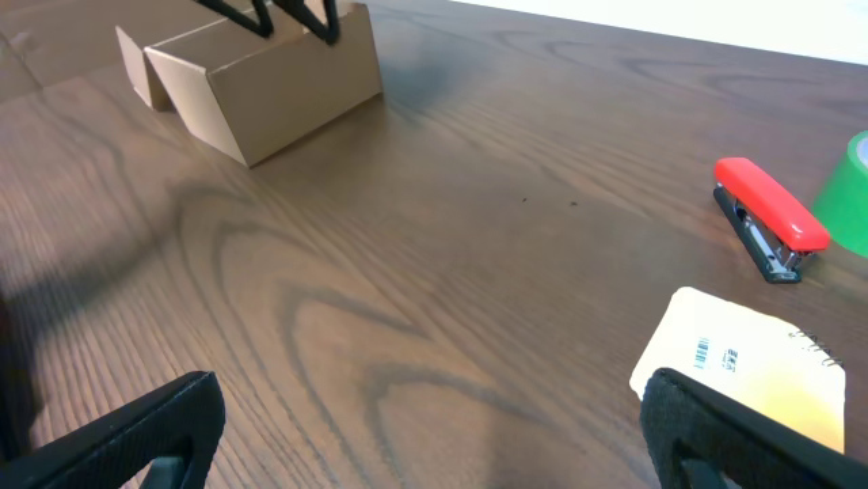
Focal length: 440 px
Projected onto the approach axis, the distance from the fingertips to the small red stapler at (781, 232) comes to 17 centimetres.
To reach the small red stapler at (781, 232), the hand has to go right.
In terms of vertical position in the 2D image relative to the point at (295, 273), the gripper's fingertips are further down.
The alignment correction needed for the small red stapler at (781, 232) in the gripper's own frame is 21 centimetres to the right and 3 centimetres down.
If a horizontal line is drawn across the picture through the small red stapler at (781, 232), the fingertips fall below it.
